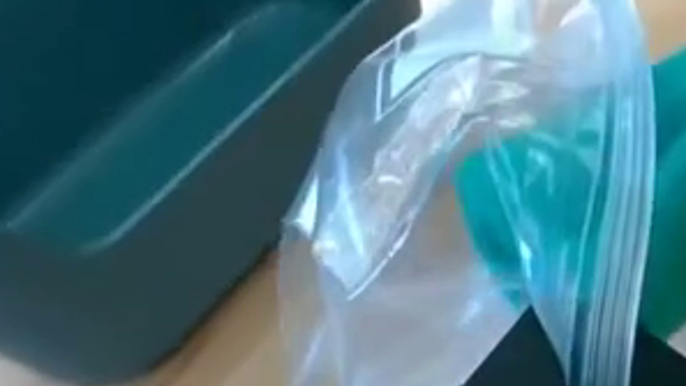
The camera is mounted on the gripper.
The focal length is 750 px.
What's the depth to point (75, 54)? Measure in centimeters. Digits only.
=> 43.7
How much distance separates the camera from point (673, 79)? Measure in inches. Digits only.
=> 4.3
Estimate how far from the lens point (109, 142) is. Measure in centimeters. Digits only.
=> 45.2
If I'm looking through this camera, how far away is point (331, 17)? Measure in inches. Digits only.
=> 17.9
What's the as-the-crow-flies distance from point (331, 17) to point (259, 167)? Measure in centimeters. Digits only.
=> 16.8
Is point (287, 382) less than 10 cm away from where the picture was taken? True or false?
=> false
